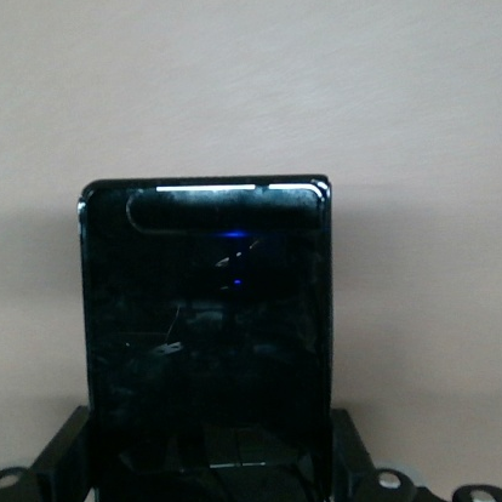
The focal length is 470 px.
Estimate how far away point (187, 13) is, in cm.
14.8
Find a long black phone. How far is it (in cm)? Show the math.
Location: (206, 272)
Edges: (88, 356), (330, 353)
Apparent span = sqrt((330 - 88)^2 + (356 - 353)^2) = 242 px
Physical span ≈ 6.8 cm
Depth = focal length * physical span / apparent span = 470 * 6.8 / 242 = 13.2 cm
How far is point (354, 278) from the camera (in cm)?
15.9
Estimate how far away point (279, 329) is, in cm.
12.9
